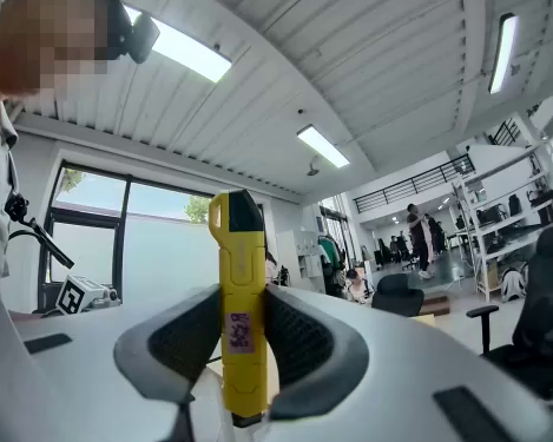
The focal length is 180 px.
Pixel [350, 126] vs pixel [360, 204], which is nearer the lens? pixel [350, 126]
Nearer to camera: pixel [201, 54], or pixel [370, 272]? pixel [201, 54]
i need the depth for pixel [311, 271]
(in cm) 335 cm
Give me the range from the camera to pixel [171, 283]. (in cm) 216 cm
